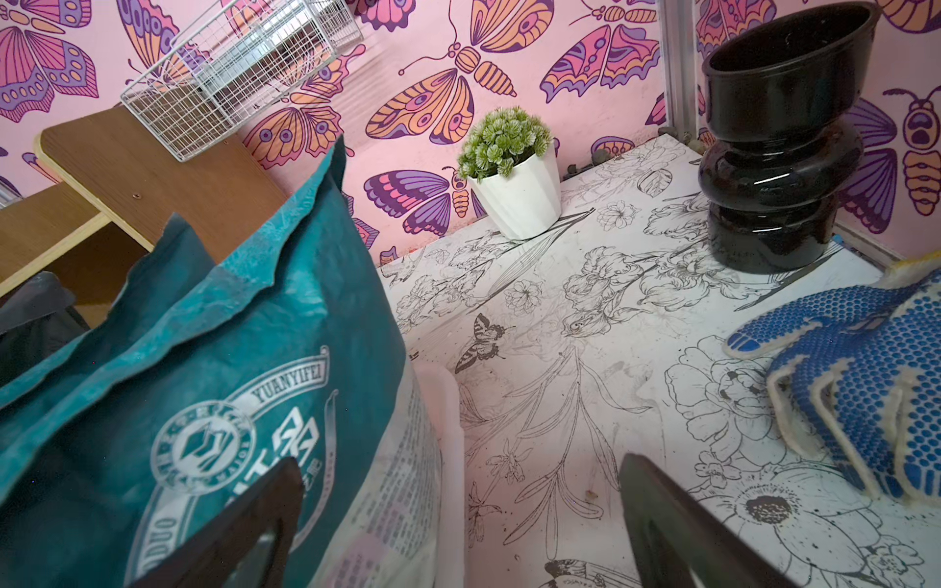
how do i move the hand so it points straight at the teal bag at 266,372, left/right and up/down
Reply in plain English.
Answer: Needs 6.3 cm left and 1.9 cm up to point at the teal bag at 266,372.
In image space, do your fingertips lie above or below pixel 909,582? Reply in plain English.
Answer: In the picture, the fingertips are above pixel 909,582.
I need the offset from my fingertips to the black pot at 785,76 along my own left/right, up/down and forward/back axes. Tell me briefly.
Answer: Approximately 21.6 cm right, 10.8 cm up and 19.7 cm forward.
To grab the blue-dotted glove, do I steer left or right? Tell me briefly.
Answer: Right for the blue-dotted glove.
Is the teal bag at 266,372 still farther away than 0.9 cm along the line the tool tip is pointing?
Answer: yep
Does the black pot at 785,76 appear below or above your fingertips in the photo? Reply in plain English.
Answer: In the photo, the black pot at 785,76 is above the fingertips.
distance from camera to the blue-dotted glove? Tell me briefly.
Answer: Approximately 20.4 cm.
